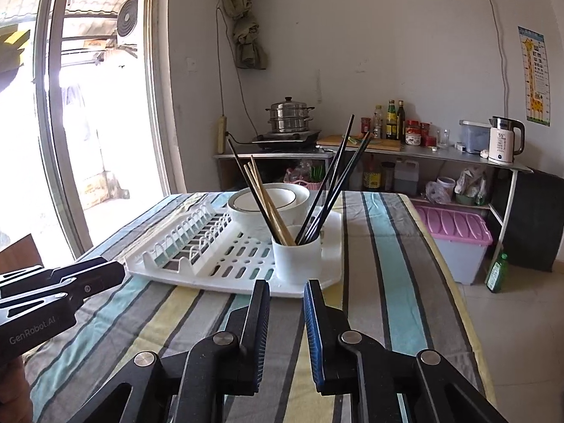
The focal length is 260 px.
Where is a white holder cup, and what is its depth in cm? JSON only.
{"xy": [296, 264], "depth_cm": 33.8}
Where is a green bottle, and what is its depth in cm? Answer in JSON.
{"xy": [497, 274], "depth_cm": 107.3}
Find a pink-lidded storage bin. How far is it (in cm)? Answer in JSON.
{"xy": [462, 236], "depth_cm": 112.9}
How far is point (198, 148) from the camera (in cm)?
141.7
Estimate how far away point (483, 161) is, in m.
0.983
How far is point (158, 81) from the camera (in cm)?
113.3
